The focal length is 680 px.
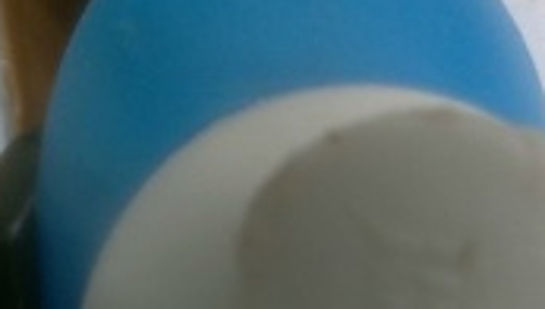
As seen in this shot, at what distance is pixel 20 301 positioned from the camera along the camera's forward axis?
7.5cm

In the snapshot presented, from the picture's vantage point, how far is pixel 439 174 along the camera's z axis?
5.9 centimetres

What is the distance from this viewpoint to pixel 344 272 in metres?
0.056

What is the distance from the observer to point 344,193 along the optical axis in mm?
58

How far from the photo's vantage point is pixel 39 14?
0.296 meters

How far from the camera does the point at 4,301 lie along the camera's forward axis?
74 mm

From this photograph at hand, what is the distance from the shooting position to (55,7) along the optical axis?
12.76 inches

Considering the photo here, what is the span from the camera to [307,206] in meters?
0.057

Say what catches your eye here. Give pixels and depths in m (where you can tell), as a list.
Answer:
- bottle (294, 36)
- white cap (363, 301): 0.056 m
